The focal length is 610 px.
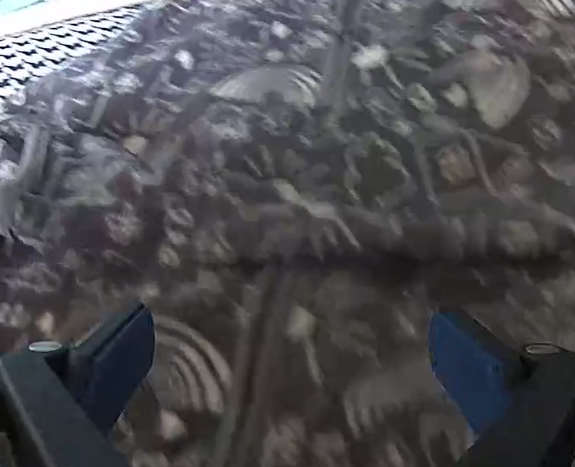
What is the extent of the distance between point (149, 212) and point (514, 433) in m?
0.200

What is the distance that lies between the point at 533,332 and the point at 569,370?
0.113m

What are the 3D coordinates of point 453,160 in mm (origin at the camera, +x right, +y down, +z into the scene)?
(70, -30, 248)

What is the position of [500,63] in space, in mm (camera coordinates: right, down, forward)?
(108, -84, 285)

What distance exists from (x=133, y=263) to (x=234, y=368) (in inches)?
2.77

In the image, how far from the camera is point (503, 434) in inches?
2.75

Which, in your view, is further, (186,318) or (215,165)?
(215,165)

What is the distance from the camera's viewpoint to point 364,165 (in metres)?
0.259

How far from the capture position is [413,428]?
0.563 ft

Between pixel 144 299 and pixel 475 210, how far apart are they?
13.3cm

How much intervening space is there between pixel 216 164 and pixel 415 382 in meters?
0.150

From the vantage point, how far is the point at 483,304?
203 millimetres

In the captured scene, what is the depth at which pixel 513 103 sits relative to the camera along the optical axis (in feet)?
0.863

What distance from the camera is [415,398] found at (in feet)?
0.573

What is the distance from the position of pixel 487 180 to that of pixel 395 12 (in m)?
0.149

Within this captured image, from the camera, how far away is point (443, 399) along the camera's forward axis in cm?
16.8

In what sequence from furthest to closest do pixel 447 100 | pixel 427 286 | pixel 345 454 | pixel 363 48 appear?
pixel 363 48
pixel 447 100
pixel 427 286
pixel 345 454

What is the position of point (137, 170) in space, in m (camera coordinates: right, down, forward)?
(-0.064, -0.026, 0.253)

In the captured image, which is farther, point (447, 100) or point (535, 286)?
point (447, 100)

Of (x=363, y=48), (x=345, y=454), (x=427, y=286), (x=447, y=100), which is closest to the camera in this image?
(x=345, y=454)

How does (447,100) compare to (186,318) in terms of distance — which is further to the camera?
(447,100)

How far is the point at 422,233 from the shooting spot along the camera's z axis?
8.42 inches

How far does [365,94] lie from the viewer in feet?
0.961
